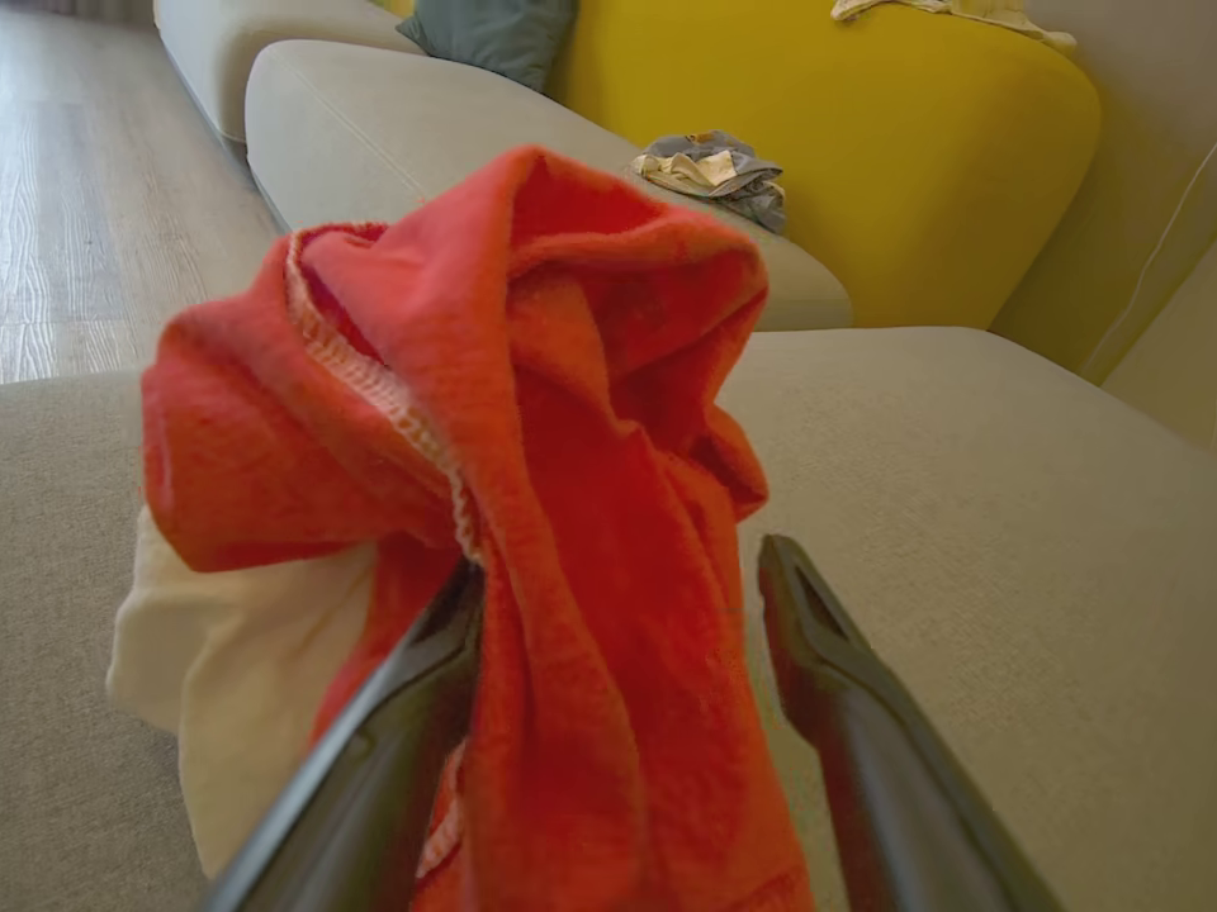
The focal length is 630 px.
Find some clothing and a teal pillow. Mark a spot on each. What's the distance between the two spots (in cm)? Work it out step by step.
Clothing: pixel (704, 166), depth ~ 83.6 cm
Teal pillow: pixel (501, 36), depth ~ 125.4 cm
Difference across the image ~ 58.0 cm
Depth difference = 125.4 - 83.6 = 41.8 cm
Total distance = sqrt(difference across the image**2 + depth difference**2) = sqrt(58.0**2 + 41.8**2) = 71.5 cm
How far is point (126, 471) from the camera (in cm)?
27.1
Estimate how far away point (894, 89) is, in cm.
84.5
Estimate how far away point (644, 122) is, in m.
1.141
